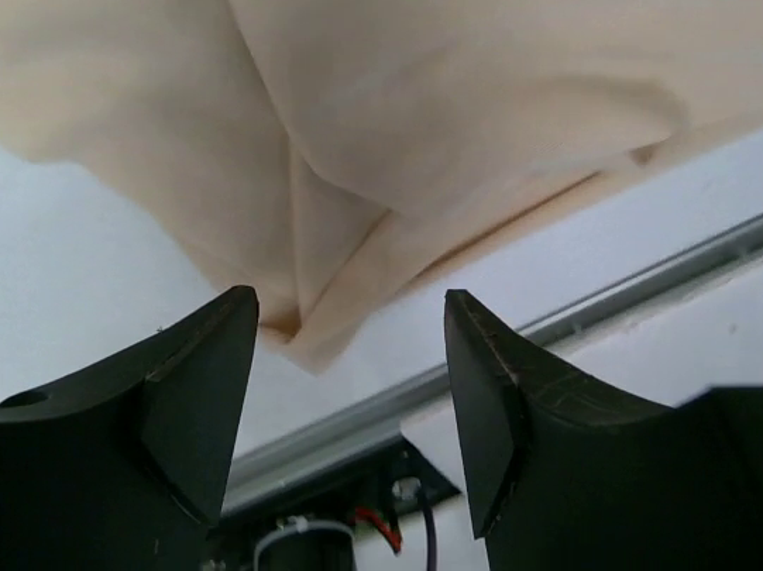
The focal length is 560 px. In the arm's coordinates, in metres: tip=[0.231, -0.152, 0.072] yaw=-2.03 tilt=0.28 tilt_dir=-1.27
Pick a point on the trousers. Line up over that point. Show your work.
Trousers: pixel (463, 64)
Spot straight below the gripper: (318, 177)
Gap right in the picture ~ 0.048 m
Gap up in the picture ~ 0.038 m
Picture right, in the arm's axes = (cos(yaw), sin(yaw)) = (cos(-2.03), sin(-2.03)) = (-0.443, -0.896)
Picture up, in the arm's axes = (-sin(yaw), cos(yaw)) = (0.896, -0.443)
Move = gap right * picture right + gap up * picture up = 0.048 * (-0.443, -0.896) + 0.038 * (0.896, -0.443) = (0.013, -0.060) m
Target = tip + move = (0.231, -0.152) + (0.013, -0.060) = (0.244, -0.212) m
Length of the move = sqrt(0.013**2 + (-0.060)**2) = 0.061 m
Lined up before moving (within 0.02 m)? 0.061 >= 0.02, so no
